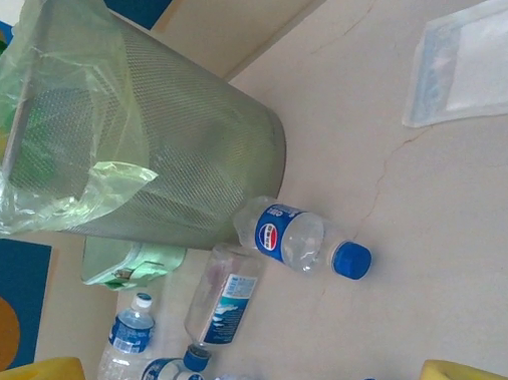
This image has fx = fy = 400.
Real-world size check: the bottle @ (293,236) or the blue cap @ (351,259), which is smaller? Answer in JSON. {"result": "blue cap"}
Measured from the camera's view, what's the offset of the blue cap @ (351,259) from the bottle @ (293,236) in left/right, up/down and forward/back? Answer in centimetres. Positive means right and down and forward. Answer in JSON. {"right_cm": 4.4, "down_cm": 1.9, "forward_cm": -3.4}
